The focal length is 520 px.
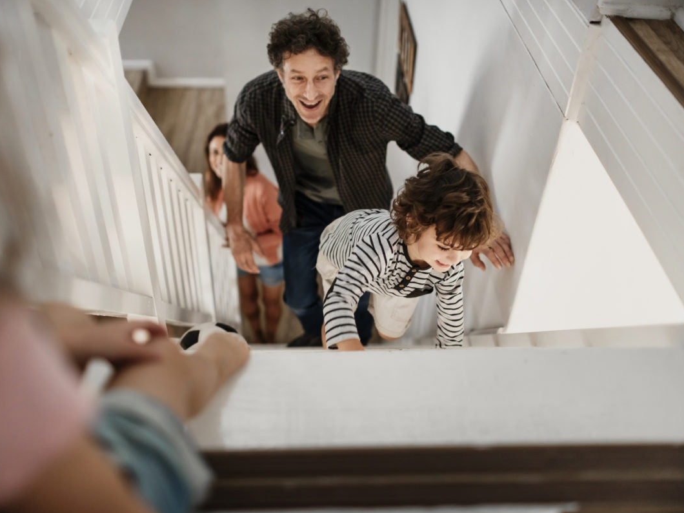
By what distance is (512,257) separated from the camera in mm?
1513

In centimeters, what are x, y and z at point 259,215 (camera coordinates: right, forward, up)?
(-40, 254, 20)

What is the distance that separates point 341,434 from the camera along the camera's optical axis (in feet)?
2.19

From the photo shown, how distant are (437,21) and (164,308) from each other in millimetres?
1631

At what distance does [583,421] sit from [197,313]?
69.4 inches

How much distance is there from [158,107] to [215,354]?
4002 mm

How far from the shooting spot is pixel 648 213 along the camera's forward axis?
0.88 metres

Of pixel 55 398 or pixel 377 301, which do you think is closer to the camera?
pixel 55 398

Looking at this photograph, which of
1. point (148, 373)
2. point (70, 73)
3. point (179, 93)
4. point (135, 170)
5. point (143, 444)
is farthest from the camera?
point (179, 93)

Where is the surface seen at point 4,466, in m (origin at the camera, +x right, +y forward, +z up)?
(-0.25, 0.38, -0.16)

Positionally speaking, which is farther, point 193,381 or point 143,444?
point 193,381

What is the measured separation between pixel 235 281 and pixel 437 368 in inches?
92.1

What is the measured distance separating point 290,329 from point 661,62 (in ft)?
8.57

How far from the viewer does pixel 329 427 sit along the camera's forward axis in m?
0.67

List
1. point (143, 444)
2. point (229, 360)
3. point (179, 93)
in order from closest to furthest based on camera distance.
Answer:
1. point (143, 444)
2. point (229, 360)
3. point (179, 93)

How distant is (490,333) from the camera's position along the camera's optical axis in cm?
170

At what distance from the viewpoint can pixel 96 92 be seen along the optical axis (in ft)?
3.60

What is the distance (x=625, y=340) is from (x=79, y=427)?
0.91 m

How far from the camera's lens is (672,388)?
73 centimetres

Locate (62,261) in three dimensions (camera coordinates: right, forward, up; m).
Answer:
(-0.51, 0.95, -0.01)

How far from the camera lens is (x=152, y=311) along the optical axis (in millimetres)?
1459

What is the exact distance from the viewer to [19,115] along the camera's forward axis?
0.80 metres

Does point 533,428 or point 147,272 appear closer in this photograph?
point 533,428
